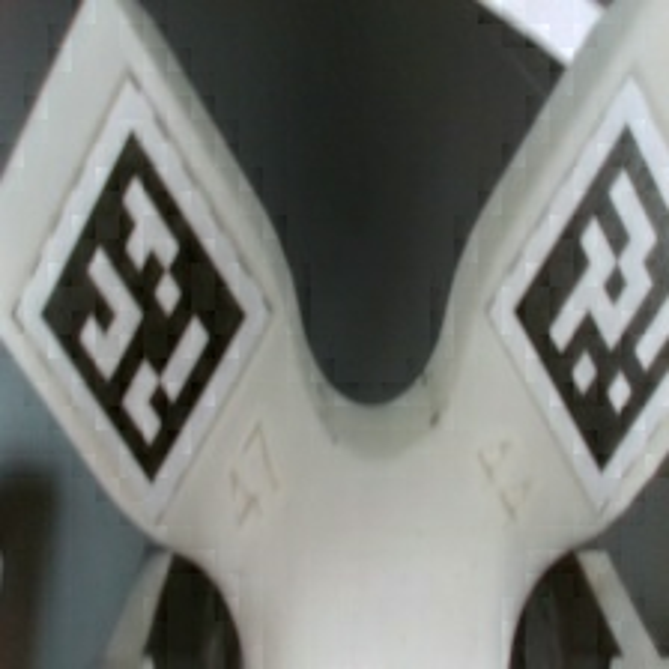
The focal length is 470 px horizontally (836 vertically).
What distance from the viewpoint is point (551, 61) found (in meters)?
0.131

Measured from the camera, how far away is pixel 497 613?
7.2 centimetres

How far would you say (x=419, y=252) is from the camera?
0.139 m

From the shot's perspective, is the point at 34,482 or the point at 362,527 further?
the point at 34,482

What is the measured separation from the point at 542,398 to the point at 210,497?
0.047 metres

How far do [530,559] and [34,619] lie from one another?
0.525 ft

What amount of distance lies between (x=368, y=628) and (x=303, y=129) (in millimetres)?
84

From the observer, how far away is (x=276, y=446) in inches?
2.62

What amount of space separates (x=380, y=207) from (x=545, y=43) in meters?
0.050

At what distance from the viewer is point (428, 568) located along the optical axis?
0.233 ft

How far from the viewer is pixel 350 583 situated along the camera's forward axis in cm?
7.1

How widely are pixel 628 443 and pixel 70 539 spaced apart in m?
0.156

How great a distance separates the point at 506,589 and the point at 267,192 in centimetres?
9.0

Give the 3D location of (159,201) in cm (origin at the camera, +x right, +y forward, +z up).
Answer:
(-2.2, 5.9, 0.9)

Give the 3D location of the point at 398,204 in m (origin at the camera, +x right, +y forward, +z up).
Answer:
(0.017, 0.137, 0.020)

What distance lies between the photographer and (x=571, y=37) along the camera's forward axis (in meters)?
0.127

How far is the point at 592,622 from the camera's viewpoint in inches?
2.69

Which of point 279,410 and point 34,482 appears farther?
point 34,482

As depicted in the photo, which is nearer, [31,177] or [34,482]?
[31,177]

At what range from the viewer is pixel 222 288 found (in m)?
0.061

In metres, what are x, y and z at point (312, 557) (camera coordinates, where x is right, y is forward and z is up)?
(-0.004, 0.071, -0.019)
